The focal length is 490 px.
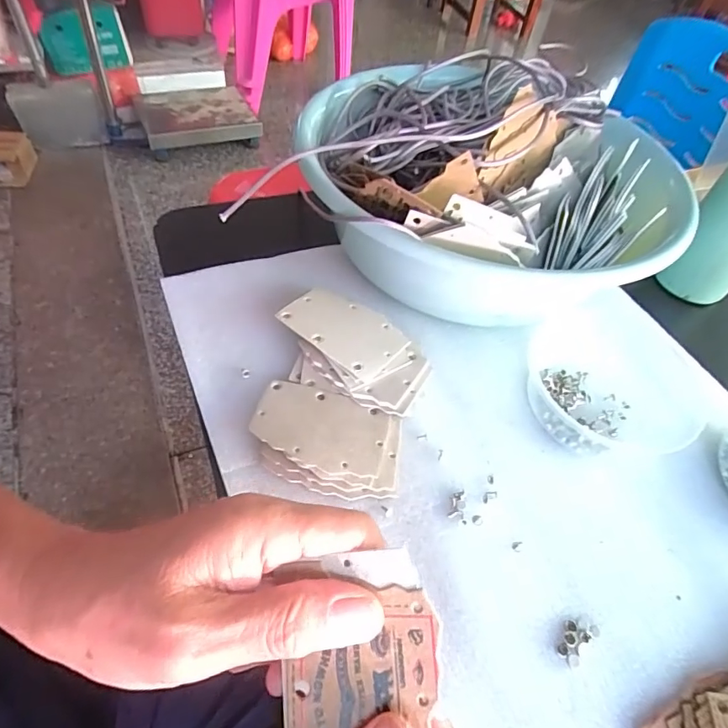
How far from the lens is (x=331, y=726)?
6.65 inches

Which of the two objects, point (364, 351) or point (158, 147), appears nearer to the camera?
point (364, 351)

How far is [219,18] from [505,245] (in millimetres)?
2345

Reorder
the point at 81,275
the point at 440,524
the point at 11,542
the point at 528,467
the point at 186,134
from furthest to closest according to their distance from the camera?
the point at 186,134
the point at 81,275
the point at 528,467
the point at 440,524
the point at 11,542

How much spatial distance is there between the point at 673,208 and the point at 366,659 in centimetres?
35.4

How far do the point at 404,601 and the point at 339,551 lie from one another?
2.8 cm

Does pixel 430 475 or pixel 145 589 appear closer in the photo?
pixel 145 589

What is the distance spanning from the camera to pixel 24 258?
55.21 inches

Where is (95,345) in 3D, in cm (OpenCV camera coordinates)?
(-69.7, -4.7, 126.1)

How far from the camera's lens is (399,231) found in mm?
296

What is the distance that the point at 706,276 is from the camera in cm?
43.6

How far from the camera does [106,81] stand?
1764 mm

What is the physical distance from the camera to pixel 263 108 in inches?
81.98

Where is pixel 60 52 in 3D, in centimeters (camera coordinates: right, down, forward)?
(-112.1, -115.3, 179.8)

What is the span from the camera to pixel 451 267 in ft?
0.97

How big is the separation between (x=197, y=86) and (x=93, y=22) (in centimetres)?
38.7

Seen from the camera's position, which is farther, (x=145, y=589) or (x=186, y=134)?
(x=186, y=134)

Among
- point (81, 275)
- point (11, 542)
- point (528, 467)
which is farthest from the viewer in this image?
point (81, 275)

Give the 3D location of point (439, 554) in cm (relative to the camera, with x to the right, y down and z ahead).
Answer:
(4.3, 10.9, 27.8)

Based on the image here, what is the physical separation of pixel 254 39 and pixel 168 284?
2.01 metres

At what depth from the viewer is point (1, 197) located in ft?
5.28

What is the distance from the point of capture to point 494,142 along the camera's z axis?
36.0cm

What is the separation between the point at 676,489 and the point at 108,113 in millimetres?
2082
